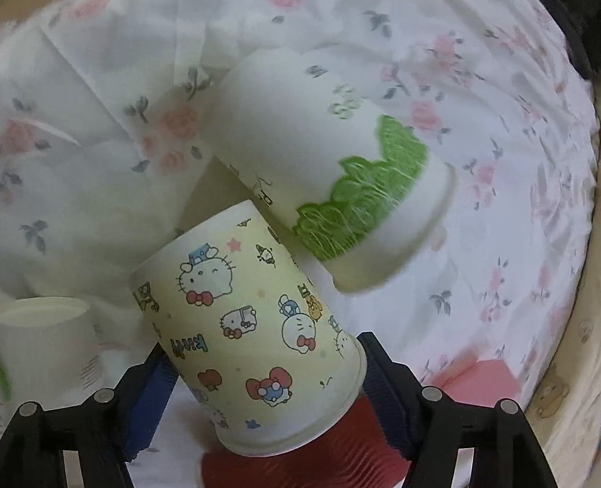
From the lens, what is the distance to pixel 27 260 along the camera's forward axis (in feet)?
0.323

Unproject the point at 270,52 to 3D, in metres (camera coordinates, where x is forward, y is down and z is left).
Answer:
(0.083, -0.065, 0.008)

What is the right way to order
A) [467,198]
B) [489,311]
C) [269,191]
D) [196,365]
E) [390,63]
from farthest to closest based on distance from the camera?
[489,311] > [467,198] > [390,63] > [269,191] > [196,365]

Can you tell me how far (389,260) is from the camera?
0.286ft

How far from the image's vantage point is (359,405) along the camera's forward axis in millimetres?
146

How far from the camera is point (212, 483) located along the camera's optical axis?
103mm

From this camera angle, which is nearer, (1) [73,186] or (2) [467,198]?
(1) [73,186]

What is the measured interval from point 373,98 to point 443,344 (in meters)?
0.172

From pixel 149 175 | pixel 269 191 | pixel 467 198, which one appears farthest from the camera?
pixel 467 198

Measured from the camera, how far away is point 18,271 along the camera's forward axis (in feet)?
0.317

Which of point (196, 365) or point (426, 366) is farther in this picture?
point (426, 366)

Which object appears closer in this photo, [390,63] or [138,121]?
[138,121]

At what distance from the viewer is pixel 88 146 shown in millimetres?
104

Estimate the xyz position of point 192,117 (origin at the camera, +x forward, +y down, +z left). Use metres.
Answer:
(0.119, -0.060, 0.049)

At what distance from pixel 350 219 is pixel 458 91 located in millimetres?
153

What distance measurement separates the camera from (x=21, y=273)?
0.097m

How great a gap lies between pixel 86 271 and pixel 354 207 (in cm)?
12.5

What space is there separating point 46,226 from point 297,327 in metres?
0.130

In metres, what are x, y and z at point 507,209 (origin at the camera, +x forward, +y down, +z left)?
(0.189, -0.030, -0.169)

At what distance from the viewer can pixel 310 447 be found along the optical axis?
0.404 feet

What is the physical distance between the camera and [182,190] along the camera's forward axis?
126 mm

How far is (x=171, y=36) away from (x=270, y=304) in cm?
12.9

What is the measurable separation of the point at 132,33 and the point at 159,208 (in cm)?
9.1
